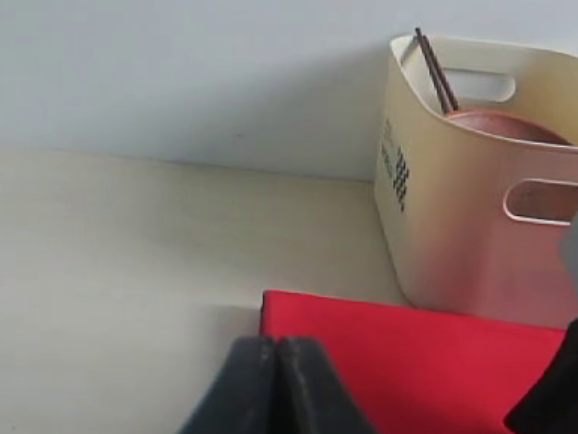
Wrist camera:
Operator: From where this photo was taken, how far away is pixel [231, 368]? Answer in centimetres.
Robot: 10 centimetres.
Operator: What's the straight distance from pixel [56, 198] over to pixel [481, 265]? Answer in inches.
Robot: 13 inches.
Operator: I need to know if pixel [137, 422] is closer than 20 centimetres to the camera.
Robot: No.
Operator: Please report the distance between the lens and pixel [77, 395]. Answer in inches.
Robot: 16 inches.
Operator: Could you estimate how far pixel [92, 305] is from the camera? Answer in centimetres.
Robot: 48 centimetres.
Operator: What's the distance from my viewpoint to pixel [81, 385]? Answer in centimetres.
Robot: 41 centimetres.
